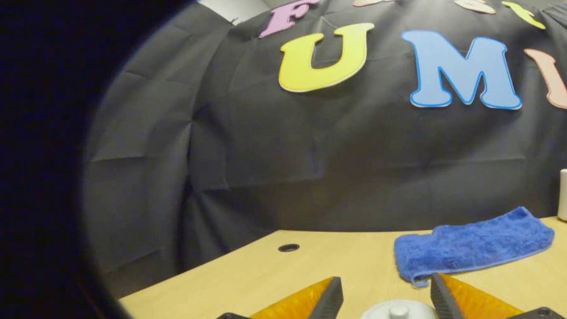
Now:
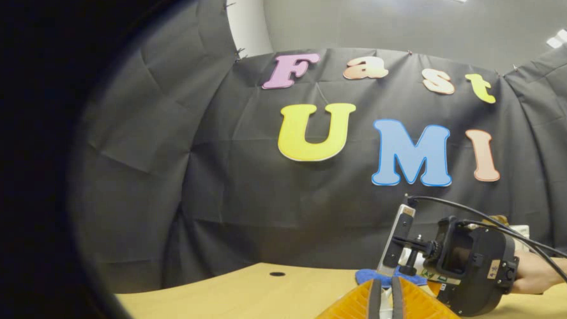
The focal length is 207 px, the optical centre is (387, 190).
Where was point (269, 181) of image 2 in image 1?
[273, 126]
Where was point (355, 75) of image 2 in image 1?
[368, 2]
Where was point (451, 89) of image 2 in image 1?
[490, 10]
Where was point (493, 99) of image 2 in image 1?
[542, 25]
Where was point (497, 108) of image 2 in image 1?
[550, 34]
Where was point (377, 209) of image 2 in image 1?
[422, 142]
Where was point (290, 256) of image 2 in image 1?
[313, 217]
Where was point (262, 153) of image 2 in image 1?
[262, 94]
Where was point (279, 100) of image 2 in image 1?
[278, 41]
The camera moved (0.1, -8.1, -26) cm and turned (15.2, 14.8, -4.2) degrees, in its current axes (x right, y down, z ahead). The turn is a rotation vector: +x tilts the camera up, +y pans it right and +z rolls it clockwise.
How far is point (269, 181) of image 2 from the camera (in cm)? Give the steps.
Same point in image 1: (273, 126)
Lens distortion: too large to triangulate
Depth by eye ≈ 75.7 cm
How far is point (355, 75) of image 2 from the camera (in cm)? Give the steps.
Same point in image 1: (368, 2)
Lens distortion: too large to triangulate
Depth by eye ≈ 93.1 cm
